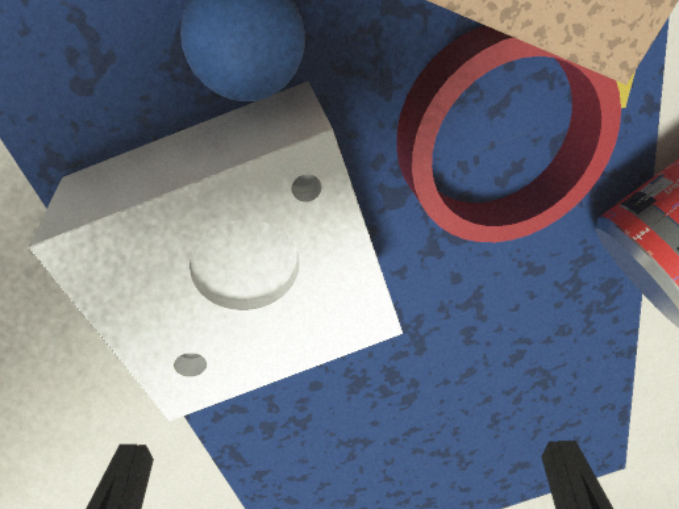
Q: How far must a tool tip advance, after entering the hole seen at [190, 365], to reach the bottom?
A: ~11 millimetres
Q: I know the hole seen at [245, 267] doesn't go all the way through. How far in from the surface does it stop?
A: ~6 millimetres
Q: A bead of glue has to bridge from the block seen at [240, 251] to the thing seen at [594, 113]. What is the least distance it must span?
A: ~27 millimetres
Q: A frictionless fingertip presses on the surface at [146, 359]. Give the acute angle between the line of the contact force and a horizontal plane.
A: ~90 degrees
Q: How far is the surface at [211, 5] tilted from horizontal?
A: ~50 degrees
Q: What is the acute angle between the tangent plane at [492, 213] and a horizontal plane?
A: ~90 degrees
